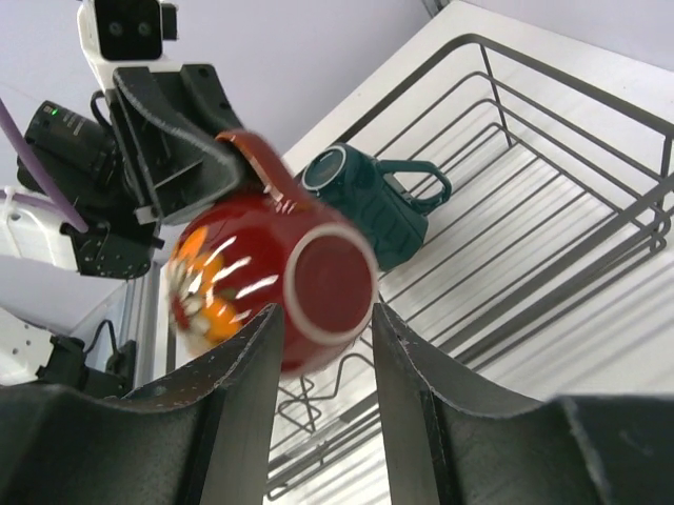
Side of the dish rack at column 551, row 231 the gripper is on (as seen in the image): left
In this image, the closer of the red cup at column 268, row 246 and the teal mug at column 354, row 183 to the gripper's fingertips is the red cup.
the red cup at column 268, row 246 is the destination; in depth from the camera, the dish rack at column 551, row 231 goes closer
